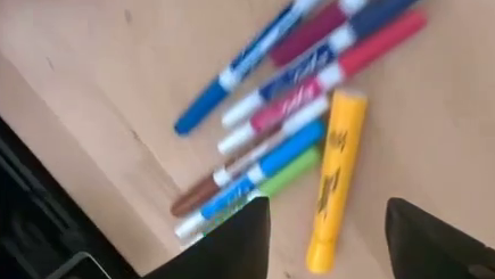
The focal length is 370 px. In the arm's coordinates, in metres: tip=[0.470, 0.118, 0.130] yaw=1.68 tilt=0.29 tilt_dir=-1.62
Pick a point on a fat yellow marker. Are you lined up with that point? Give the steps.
Fat yellow marker: at (348, 100)
Going straight down, the gripper lands at: (375, 128)
Gap right in the picture ≈ -0.014 m
Gap up in the picture ≈ 0.019 m
Picture right, in the arm's axes = (cos(yaw), sin(yaw)) = (cos(1.68), sin(1.68)) = (-0.109, 0.994)
Picture up, in the arm's axes = (-sin(yaw), cos(yaw)) = (-0.994, -0.109)
Move = gap right × picture right + gap up × picture up = -0.014 × (-0.109, 0.994) + 0.019 × (-0.994, -0.109) = (-0.017, -0.016) m
Goal = tip + move = (0.470, 0.118) + (-0.017, -0.016) = (0.453, 0.102) m
Length of the move = √((-0.017)² + (-0.016)²) = 0.023 m
Lined up (within 0.02 m)? 0.023 ≥ 0.02, so no
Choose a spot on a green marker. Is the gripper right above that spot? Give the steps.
Green marker: at (275, 183)
Going straight down, the gripper lands at: (375, 128)
Gap right in the picture ≈ -0.061 m
Gap up in the picture ≈ -0.039 m
Picture right, in the arm's axes = (cos(yaw), sin(yaw)) = (cos(1.68), sin(1.68)) = (-0.109, 0.994)
Picture up, in the arm's axes = (-sin(yaw), cos(yaw)) = (-0.994, -0.109)
Move = gap right × picture right + gap up × picture up = -0.061 × (-0.109, 0.994) + (-0.039) × (-0.994, -0.109) = (0.045, -0.056) m
Goal = tip + move = (0.470, 0.118) + (0.045, -0.056) = (0.515, 0.062) m
Length of the move = √(0.045² + (-0.056)²) = 0.072 m
Lined up (within 0.02 m)? 0.072 ≥ 0.02, so no
